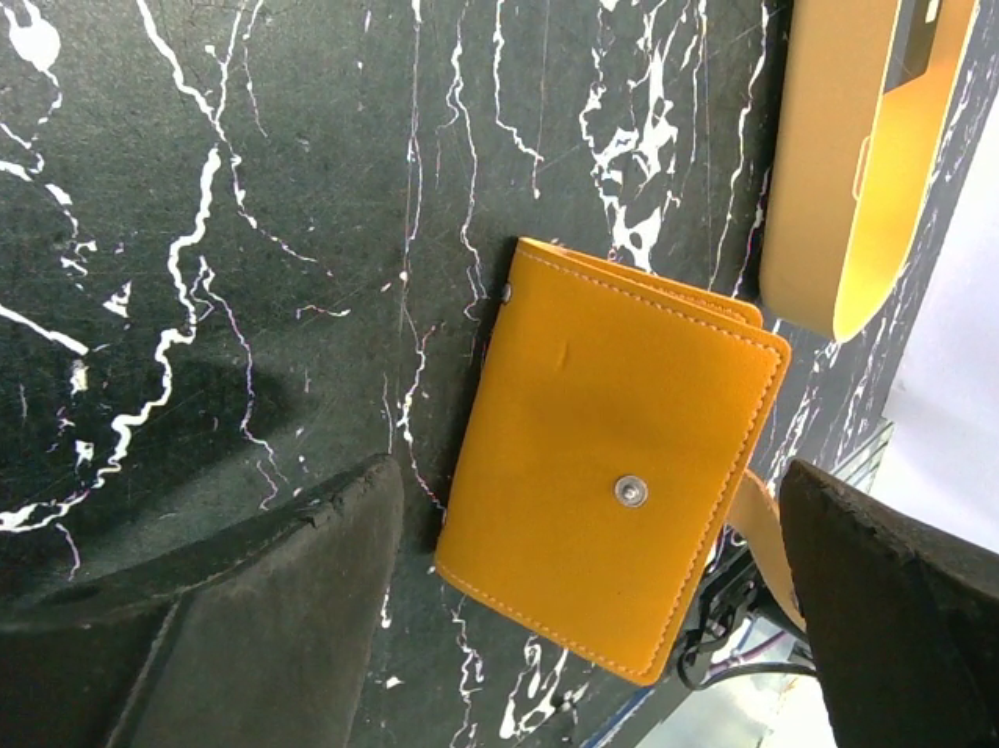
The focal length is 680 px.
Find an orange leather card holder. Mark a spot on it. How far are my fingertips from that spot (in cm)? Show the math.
Where the fingertips would meet: pixel (587, 463), depth ≈ 14.9 cm
Orange leather card holder: pixel (636, 363), depth ≈ 17.7 cm
Forward = object depth - fingertip depth = 17.7 - 14.9 = 2.8 cm
Right of the fingertips ≈ 1.2 cm
Down from the fingertips ≈ -2.3 cm
Total distance = sqrt(forward^2 + right^2 + down^2) = sqrt(2.8^2 + 1.2^2 + (-2.3)^2) = 3.8 cm
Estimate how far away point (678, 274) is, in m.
0.269
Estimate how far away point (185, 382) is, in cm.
13.5
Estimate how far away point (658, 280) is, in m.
0.189
